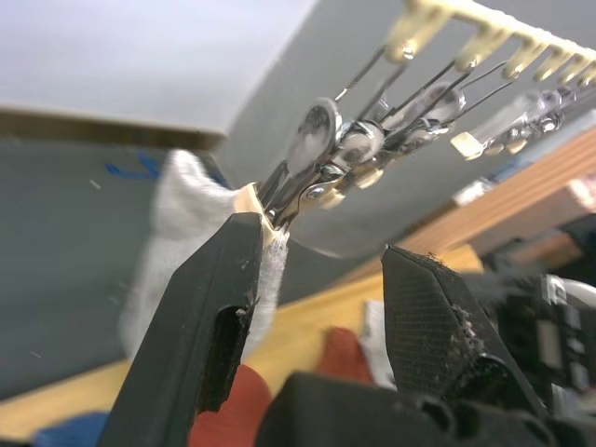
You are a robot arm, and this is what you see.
**Question:** Of the surface at <357, 338> and the surface at <440, 393>, which lies nearer to the camera?
**Answer:** The surface at <440, 393>

**Question:** how far away is the surface at <257, 402> from the camera in this shot
**Answer:** 9.9 inches

**Question:** How far is the surface at <485, 379> from where the picture was taken?
**Answer:** 2.4 inches

**Question:** How far from the camera would you say the surface at <468, 332> is?
**Answer:** 2.6 inches

**Question:** Let me know the depth of the surface at <433, 363>.
**Answer:** 2.7 inches

**Question:** The surface at <558, 319> — depth?
**Answer:** 6.6 inches

**Question:** how far apart the surface at <485, 379> and the surface at <440, 393>
**Answer:** 0.3 inches

